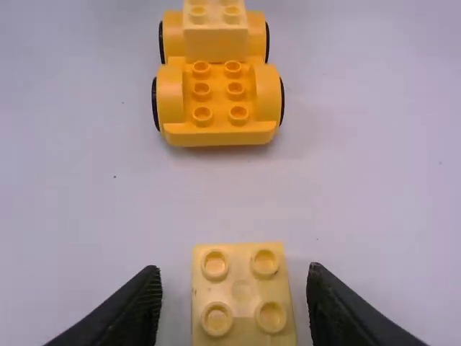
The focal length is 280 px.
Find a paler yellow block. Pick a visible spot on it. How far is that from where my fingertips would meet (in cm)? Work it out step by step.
Where the fingertips would meet: pixel (233, 280), depth ≈ 9.5 cm
Paler yellow block: pixel (242, 306), depth ≈ 8.7 cm
Forward = object depth − fingertip depth = 8.7 − 9.5 = -0.8 cm
Right of the fingertips ≈ 0.3 cm
Down from the fingertips ≈ 0.6 cm
Straight-line distance = √(forward² + right² + down²) = √((-0.8)² + 0.3² + 0.6²) = 1.0 cm
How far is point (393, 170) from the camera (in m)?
0.143
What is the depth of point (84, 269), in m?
0.110
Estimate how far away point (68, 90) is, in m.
0.162
